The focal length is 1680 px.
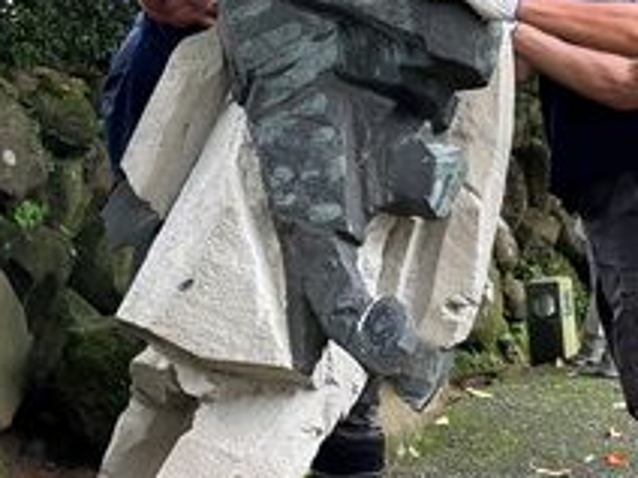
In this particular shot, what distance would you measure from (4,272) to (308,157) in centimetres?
295

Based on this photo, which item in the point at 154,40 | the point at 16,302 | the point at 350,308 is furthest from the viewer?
the point at 16,302

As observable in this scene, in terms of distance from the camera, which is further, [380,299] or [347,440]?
[347,440]

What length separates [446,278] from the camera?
12.7 ft

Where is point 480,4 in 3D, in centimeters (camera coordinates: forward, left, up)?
(347, -33, 49)

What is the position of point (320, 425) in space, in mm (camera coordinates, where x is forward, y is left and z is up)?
(3660, -5, -401)

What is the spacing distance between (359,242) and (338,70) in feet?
1.22

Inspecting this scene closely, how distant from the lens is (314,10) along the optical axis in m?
3.59

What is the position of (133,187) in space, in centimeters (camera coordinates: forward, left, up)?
(387, 42, 12)

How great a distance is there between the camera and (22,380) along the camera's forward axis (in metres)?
6.05

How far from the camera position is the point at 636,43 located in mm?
3482

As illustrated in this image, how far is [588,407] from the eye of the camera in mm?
7348

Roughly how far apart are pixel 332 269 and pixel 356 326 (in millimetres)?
133

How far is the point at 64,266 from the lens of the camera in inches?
254

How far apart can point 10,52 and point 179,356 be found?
3.33 m

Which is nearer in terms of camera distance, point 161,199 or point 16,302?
point 161,199

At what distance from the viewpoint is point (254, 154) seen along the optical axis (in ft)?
11.9

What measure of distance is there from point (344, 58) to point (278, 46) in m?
0.14

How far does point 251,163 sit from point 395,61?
38 cm

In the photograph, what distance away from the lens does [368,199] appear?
362 cm

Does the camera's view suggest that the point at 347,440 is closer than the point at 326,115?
No

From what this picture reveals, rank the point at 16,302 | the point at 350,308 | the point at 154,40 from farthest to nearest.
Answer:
the point at 16,302, the point at 154,40, the point at 350,308

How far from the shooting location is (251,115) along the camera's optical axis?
12.0 feet
